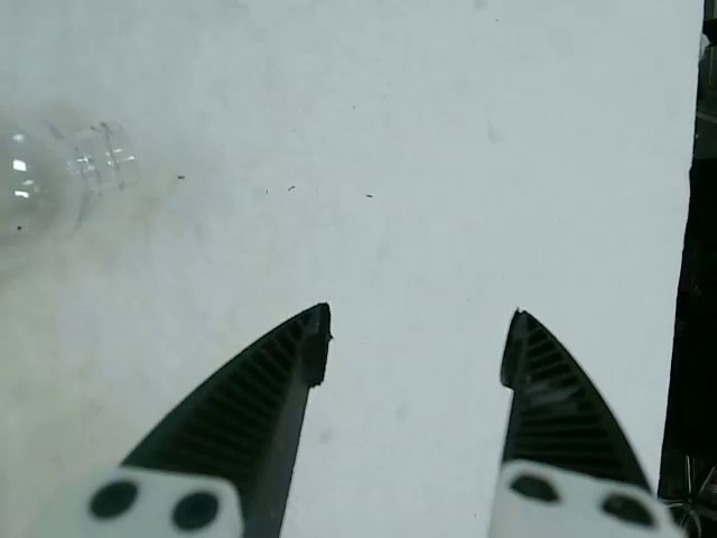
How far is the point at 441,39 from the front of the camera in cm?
24.5

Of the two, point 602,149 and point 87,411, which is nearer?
point 87,411

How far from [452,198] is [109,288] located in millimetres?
157

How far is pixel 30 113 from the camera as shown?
16.3 cm

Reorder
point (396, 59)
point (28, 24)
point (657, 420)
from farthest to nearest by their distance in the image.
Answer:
point (657, 420), point (396, 59), point (28, 24)

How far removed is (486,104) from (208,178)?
0.487 feet

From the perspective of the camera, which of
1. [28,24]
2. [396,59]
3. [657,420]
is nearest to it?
[28,24]

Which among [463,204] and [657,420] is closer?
[463,204]

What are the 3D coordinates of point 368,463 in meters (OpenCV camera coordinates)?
(0.000, 0.088, 0.231)

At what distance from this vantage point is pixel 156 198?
182mm

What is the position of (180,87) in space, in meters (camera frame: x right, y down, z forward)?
(-0.069, -0.067, 0.186)

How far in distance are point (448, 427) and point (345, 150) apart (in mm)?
145

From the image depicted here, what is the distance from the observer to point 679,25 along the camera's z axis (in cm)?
35.3

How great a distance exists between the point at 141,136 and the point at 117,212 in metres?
0.029

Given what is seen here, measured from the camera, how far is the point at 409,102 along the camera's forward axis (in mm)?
236

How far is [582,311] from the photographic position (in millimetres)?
307

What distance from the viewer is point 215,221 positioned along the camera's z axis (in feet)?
0.629

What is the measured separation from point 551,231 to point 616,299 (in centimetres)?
7.6

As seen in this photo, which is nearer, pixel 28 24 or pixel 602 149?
pixel 28 24

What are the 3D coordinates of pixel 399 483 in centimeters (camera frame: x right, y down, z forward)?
(1.4, 10.2, 24.0)

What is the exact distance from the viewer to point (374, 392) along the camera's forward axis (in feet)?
0.759

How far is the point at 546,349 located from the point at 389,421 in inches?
5.38

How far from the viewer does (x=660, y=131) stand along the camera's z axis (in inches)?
13.59
